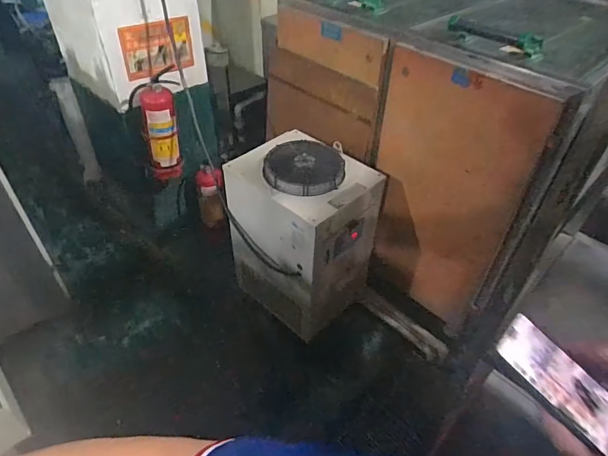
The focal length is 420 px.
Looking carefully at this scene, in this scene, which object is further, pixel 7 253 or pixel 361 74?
pixel 7 253

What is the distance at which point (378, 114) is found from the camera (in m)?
1.389

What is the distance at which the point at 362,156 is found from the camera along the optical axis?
1508 millimetres

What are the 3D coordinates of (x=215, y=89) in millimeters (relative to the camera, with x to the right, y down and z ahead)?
(-431, -677, 2062)

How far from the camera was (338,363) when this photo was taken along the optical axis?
60.87 inches

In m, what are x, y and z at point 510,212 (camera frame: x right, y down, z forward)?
(0.604, -0.046, 1.235)

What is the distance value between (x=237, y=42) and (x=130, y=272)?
3.841 ft

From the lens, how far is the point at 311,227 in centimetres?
124.0

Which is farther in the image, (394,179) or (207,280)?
(207,280)

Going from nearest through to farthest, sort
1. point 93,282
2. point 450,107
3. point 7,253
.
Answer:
point 450,107, point 7,253, point 93,282

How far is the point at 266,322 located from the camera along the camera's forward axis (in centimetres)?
168.1

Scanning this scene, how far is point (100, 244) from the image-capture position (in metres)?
2.029

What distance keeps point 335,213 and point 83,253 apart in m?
1.392

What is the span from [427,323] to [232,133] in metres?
1.305

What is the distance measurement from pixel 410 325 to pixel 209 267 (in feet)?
3.175

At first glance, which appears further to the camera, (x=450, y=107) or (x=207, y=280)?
(x=207, y=280)

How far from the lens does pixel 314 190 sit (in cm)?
134.3

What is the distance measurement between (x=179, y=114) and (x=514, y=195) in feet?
4.240

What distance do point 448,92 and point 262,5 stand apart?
2.939 ft

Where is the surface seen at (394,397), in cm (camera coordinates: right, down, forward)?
(32.5, 61.1, 151.5)

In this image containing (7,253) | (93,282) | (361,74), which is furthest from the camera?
(93,282)

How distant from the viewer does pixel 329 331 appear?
5.084 ft

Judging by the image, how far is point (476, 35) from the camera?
115.5cm
